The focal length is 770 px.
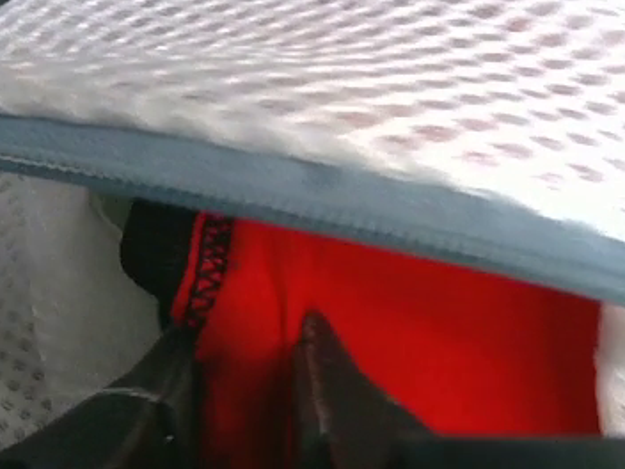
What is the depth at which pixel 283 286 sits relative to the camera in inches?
5.51

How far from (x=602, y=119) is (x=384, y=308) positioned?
0.253ft

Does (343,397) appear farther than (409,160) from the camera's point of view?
Yes

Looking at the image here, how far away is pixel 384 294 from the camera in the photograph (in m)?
0.15

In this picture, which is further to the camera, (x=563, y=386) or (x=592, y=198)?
(x=563, y=386)

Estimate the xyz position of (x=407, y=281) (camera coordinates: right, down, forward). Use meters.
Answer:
(0.018, 0.009, 0.147)

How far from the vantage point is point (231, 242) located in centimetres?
13.3

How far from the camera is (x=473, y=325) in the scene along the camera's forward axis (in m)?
0.15

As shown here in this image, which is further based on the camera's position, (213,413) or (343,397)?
(213,413)

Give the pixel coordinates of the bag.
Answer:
(458, 36)

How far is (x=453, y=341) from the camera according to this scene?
5.84 inches

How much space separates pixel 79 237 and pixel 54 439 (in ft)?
0.18

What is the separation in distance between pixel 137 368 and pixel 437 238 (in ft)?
0.19

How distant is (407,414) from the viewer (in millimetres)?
93

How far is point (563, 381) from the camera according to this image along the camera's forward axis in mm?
147

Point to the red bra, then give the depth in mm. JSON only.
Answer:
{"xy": [421, 318], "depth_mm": 148}

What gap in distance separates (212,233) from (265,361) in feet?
0.08

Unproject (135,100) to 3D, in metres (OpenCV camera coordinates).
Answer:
(-0.016, -0.012, 0.071)

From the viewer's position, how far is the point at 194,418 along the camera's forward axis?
106mm
